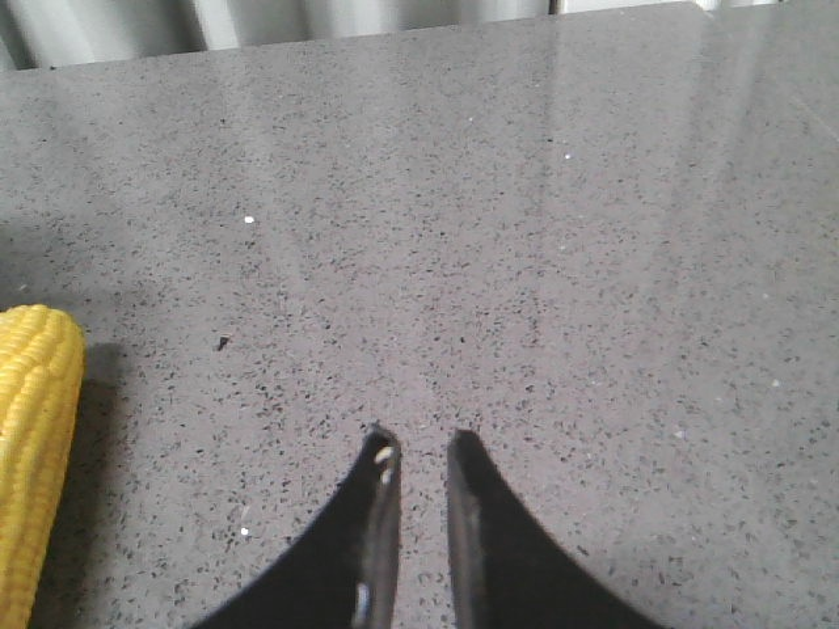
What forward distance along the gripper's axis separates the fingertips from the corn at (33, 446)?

I'd say 3.6 inches.

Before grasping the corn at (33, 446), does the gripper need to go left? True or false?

true

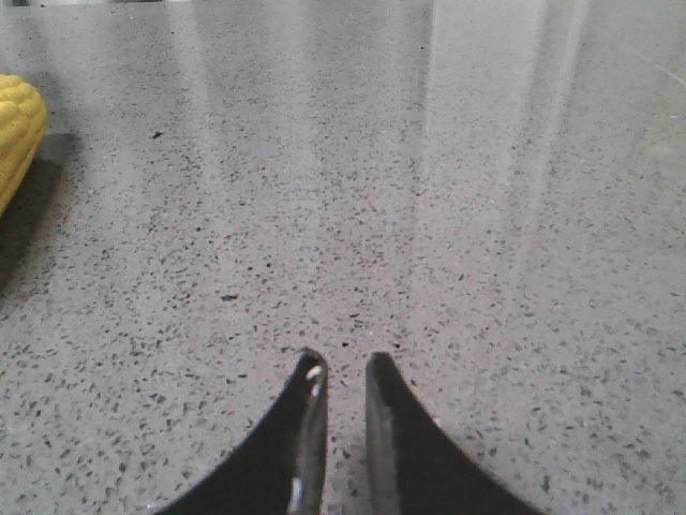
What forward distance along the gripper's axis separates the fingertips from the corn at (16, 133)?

I'd say 5.7 inches.

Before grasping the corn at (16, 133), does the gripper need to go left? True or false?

true

